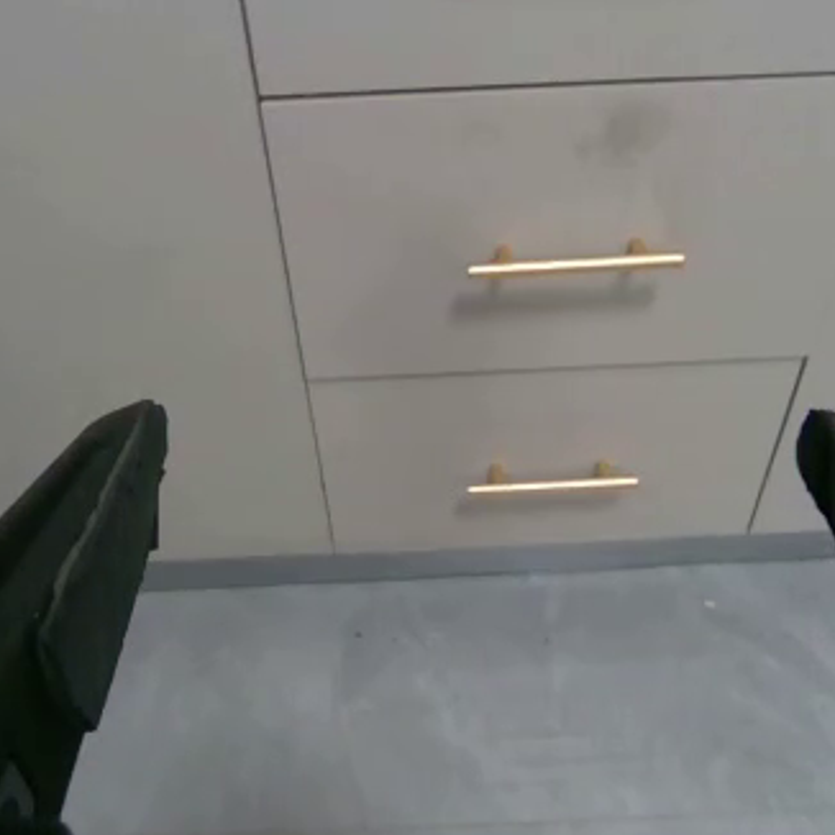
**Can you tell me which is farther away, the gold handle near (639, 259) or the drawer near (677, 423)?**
The drawer, I'd say.

